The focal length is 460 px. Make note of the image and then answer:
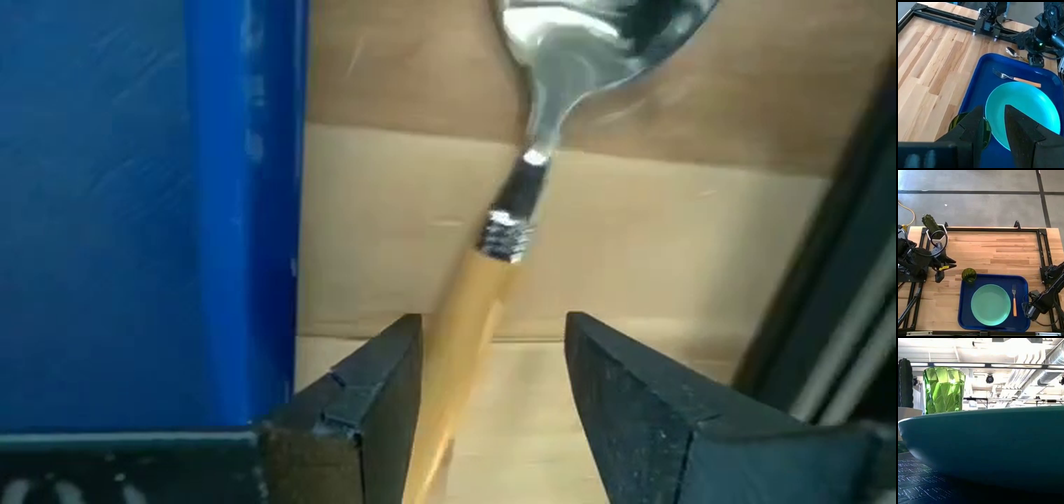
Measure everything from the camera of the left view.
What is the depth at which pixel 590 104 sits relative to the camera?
0.099 m

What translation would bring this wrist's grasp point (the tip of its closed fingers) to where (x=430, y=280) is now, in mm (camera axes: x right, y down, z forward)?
(-17, -12, 2)

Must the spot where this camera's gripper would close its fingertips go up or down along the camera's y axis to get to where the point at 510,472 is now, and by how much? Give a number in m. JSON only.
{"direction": "down", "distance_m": 0.054}

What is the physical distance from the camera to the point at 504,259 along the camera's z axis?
10.9cm

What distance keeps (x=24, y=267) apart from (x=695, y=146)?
152 mm

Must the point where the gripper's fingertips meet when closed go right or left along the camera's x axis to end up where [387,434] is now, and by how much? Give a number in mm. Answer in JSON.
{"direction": "left", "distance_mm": 21}

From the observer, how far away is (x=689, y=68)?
100mm

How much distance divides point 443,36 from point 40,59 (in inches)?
2.78

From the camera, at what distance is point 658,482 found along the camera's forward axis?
6.8 centimetres

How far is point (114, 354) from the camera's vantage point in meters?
0.106

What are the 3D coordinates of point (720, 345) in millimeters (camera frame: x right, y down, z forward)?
(82, 28, 141)

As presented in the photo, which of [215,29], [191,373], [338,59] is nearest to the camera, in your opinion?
[215,29]

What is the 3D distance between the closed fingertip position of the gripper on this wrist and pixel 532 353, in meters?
0.026

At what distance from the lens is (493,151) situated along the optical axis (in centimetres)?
9.9

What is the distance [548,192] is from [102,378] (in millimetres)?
116

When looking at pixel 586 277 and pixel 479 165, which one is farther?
pixel 586 277

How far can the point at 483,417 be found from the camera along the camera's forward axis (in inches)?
5.40

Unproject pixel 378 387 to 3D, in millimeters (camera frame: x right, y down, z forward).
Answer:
(-11, 20, 68)

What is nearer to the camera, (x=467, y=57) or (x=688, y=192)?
(x=467, y=57)

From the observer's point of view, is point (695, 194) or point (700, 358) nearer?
point (695, 194)

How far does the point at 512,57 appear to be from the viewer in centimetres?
9.1

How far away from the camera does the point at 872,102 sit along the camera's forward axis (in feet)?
0.363

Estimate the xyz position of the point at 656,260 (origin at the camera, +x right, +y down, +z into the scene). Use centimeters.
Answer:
(5.5, 0.2, 12.3)

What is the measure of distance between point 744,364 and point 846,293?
0.118ft

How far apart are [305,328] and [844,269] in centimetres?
14.1

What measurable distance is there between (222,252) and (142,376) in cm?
5.5

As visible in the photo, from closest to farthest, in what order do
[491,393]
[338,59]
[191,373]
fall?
[338,59] → [191,373] → [491,393]
